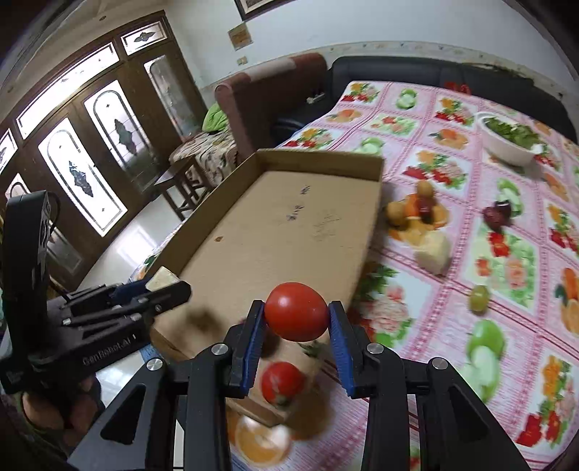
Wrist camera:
Q: What's the range from the camera to point (370, 123), in centimeters? Answer in a sentence.
A: Relative to the camera, point (370, 123) sits at a depth of 40 cm.
Q: Estimate the distance between the camera and point (190, 246). I need it in centimeters. Tell me briefly.
A: In camera coordinates, point (190, 246) has a depth of 26 cm.
Q: point (148, 289) further from lens than point (472, 151)
Answer yes or no.
A: no
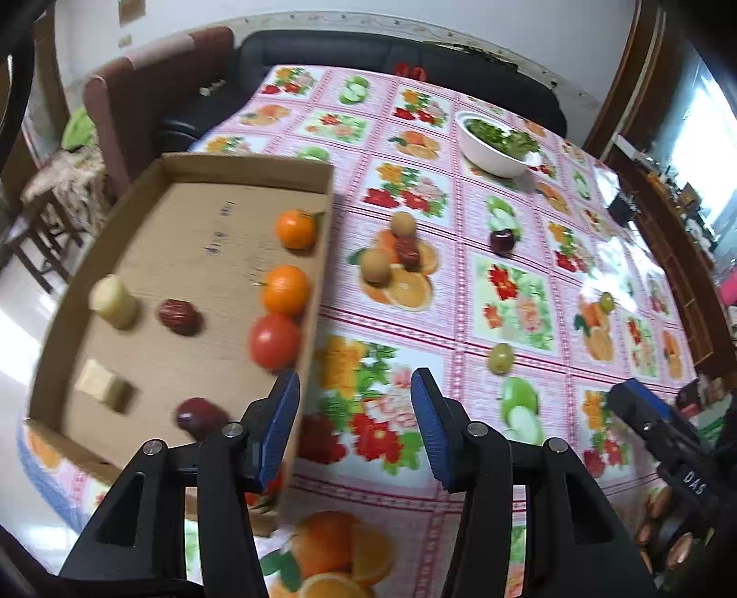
Q: What's the range from the camera to point (403, 529), in centimeters? Answer in a sentence.
A: Relative to the camera, point (403, 529) sits at a depth of 13 cm.
Q: Estimate the distance between the camera and point (528, 155). I need it in centimeters. Tell me briefly.
A: In camera coordinates, point (528, 155) has a depth of 34 cm.
Q: point (257, 175) further from lens than point (219, 141)
Answer yes or no.
A: no
